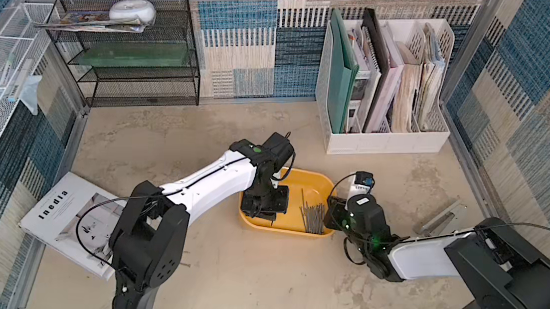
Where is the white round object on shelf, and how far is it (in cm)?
(132, 9), 91.0 cm
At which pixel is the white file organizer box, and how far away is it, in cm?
(382, 85), 90.2 cm
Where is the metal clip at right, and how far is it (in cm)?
(454, 216), 94.1 cm
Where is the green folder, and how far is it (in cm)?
(344, 66), 86.8 cm
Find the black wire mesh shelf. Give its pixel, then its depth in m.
(125, 50), 1.096 m
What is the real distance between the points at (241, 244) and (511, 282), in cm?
57.5
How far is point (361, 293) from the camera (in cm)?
85.3
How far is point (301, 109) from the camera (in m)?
1.213
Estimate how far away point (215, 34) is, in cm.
107.7
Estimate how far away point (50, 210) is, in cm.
93.6
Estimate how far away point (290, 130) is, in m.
1.160
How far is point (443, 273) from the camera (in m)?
0.570
